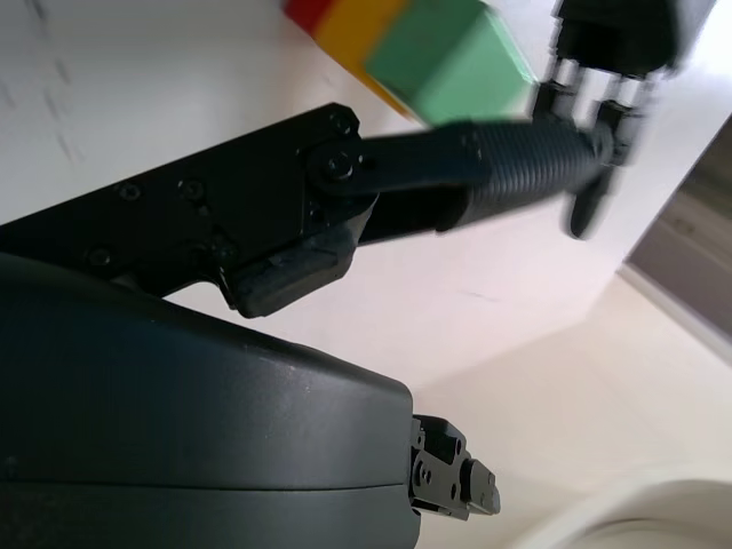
### Say how much deeper the spot at pixel column 541, row 215 sits than the spot at pixel column 148, row 96.
roughly 0.32 m

### Along the viewing direction, how far away is the spot at pixel column 671, row 236?
roughly 2.32 m

### Of the spot at pixel column 612, row 195 and the spot at pixel column 29, row 151, which sits deeper in the scene?
the spot at pixel column 612, row 195

### What is the direct line distance between the spot at pixel column 367, row 329 and the spot at pixel column 671, row 236?
roughly 2.36 m

### ok so the spot at pixel column 89, row 249 and the spot at pixel column 367, row 329, which one is further away from the camera in this shot
the spot at pixel column 367, row 329

